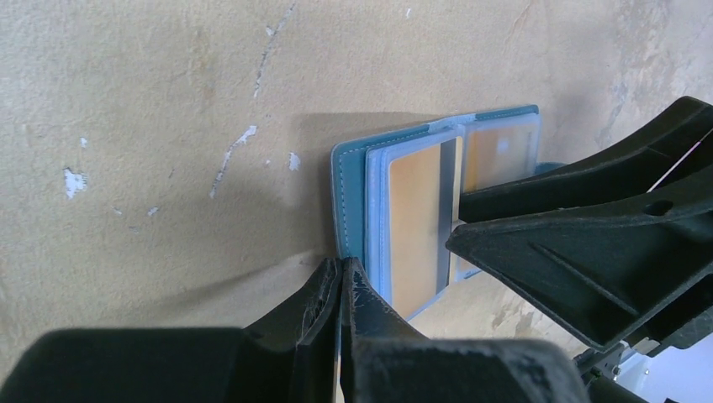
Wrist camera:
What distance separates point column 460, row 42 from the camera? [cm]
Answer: 17.5 cm from the camera.
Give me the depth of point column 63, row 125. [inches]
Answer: Point column 63, row 125 sits about 4.0 in away.
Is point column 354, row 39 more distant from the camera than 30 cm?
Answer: no
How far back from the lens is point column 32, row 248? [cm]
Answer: That's 10.6 cm.
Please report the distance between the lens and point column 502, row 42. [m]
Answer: About 0.192 m.
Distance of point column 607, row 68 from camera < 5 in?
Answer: no
